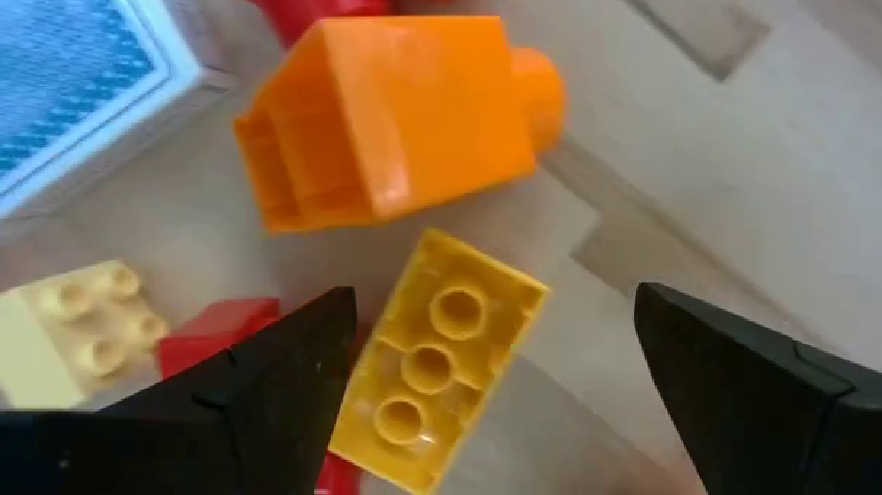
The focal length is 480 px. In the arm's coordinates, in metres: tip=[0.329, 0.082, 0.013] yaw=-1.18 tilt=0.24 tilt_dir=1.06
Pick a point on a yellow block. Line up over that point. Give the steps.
Yellow block: at (435, 357)
Where the gripper would land: (508, 308)
Error right in the picture ≈ -0.017 m
Error up in the picture ≈ -0.013 m
Picture right, in the arm's axes = (cos(yaw), sin(yaw)) = (cos(-1.18), sin(-1.18)) = (0.381, -0.925)
Picture up, in the arm's axes = (-sin(yaw), cos(yaw)) = (0.925, 0.381)
Move = error right × picture right + error up × picture up = -0.017 × (0.381, -0.925) + (-0.013) × (0.925, 0.381) = (-0.019, 0.011) m
Target = tip + move = (0.329, 0.082) + (-0.019, 0.011) = (0.310, 0.093) m
Length of the move = √((-0.019)² + 0.011²) = 0.022 m
Lined up already (within 0.02 m)? 0.022 ≥ 0.02, so no
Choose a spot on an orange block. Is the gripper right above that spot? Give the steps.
Orange block: at (393, 118)
Where the gripper would land: (508, 308)
Error right in the picture ≈ -0.016 m
Error up in the picture ≈ 0.041 m
Picture right, in the arm's axes = (cos(yaw), sin(yaw)) = (cos(-1.18), sin(-1.18)) = (0.381, -0.925)
Picture up, in the arm's axes = (-sin(yaw), cos(yaw)) = (0.925, 0.381)
Move = error right × picture right + error up × picture up = -0.016 × (0.381, -0.925) + 0.041 × (0.925, 0.381) = (0.032, 0.030) m
Target = tip + move = (0.329, 0.082) + (0.032, 0.030) = (0.361, 0.112) m
Length of the move = √(0.032² + 0.030²) = 0.044 m
Lined up (within 0.02 m)? 0.044 ≥ 0.02, so no
